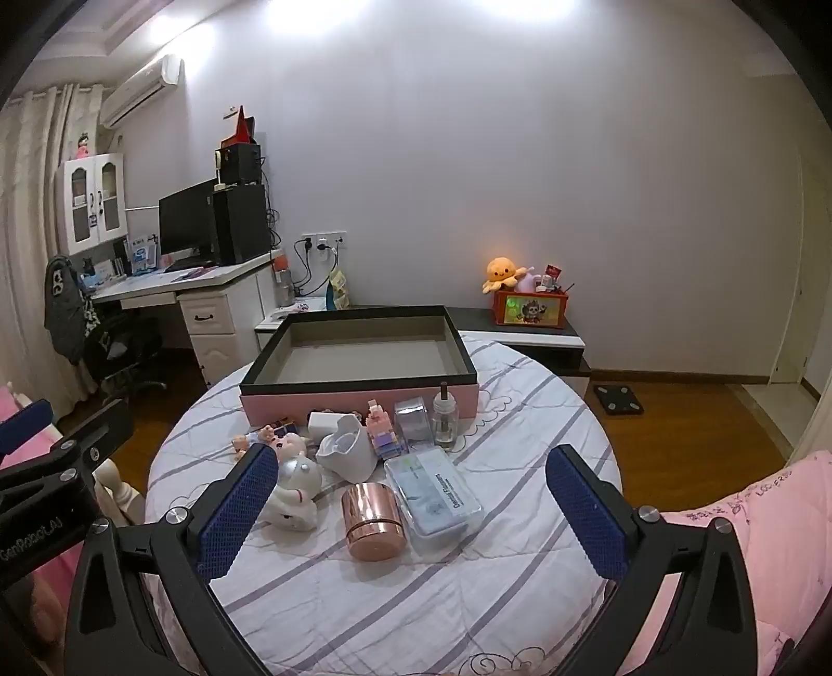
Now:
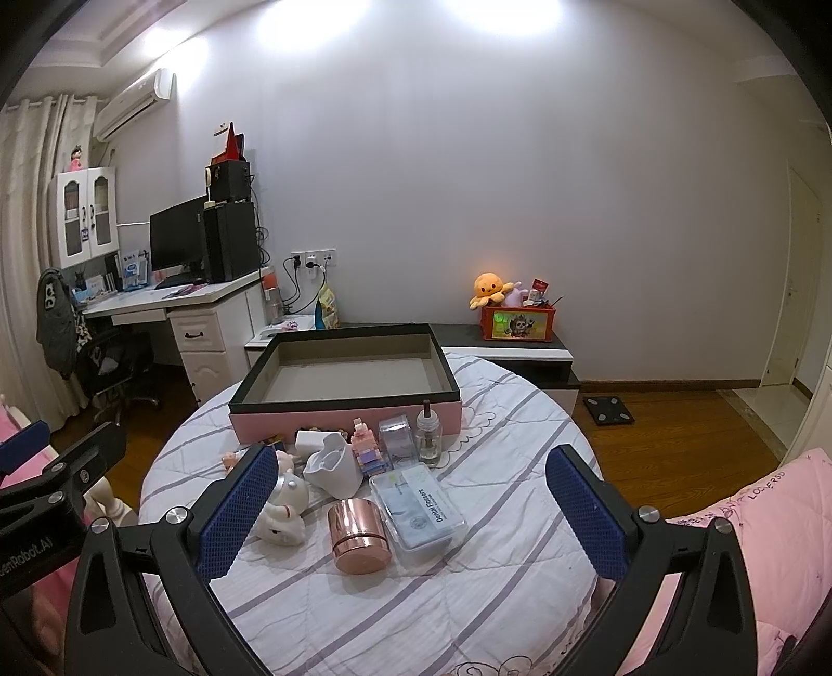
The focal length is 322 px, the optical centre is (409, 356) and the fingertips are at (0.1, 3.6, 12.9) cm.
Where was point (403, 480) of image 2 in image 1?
[418, 464]
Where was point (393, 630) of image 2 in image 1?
[405, 620]
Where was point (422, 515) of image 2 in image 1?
[438, 500]
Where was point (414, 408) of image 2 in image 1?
[431, 390]
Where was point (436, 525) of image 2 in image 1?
[452, 511]
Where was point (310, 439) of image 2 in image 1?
[324, 421]
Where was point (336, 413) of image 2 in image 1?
[350, 395]
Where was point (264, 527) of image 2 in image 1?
[275, 512]
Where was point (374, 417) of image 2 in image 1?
[390, 399]
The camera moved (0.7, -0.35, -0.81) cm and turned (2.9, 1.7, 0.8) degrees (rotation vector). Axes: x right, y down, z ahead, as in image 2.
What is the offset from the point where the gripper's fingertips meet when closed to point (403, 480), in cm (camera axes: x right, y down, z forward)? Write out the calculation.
Match in image 1: (418, 464)
Lens distortion: small
Corrected for the turn = (418, 464) rotated by (-2.9, -1.7, -0.8) degrees = (410, 482)
Shift in x = 410 - 403 = 7 px, too small to triangulate
Estimated depth ~ 27.9 cm
Right of the camera ~ -0.6 cm
Down from the camera ~ 11.3 cm
From the fingertips = (right, down, depth) - fingertips = (-0.6, 11.3, 27.9) - (0.1, 3.6, 12.9) = (-0.7, 7.7, 15.0) cm
Between the fingers? no
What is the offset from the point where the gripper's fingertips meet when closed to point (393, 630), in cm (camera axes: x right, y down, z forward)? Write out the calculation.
Match in image 1: (405, 620)
Lens distortion: too large to triangulate
Estimated depth ~ 16.6 cm
Right of the camera ~ -1.2 cm
Down from the camera ~ 19.4 cm
From the fingertips = (right, down, depth) - fingertips = (-1.2, 19.4, 16.6) - (0.1, 3.6, 12.9) = (-1.3, 15.8, 3.7) cm
Between the fingers? no
